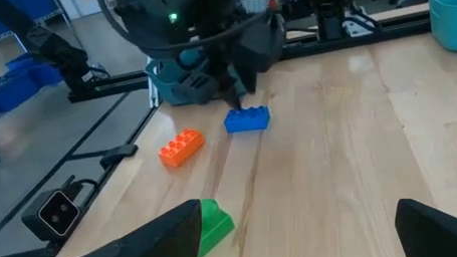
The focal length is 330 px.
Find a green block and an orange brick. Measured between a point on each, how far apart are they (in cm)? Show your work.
Green block: at (218, 225), depth ≈ 31.8 cm
Orange brick: at (180, 149), depth ≈ 44.8 cm
Difference across the image ≈ 10.6 cm
Depth difference = 44.8 − 31.8 = 13.0 cm
Straight-line distance = √(difference across the image² + depth difference²) = √(10.6² + 13.0²) = 16.8 cm
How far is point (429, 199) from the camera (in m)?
0.304
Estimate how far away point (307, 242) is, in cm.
29.9
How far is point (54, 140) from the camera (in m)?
2.719
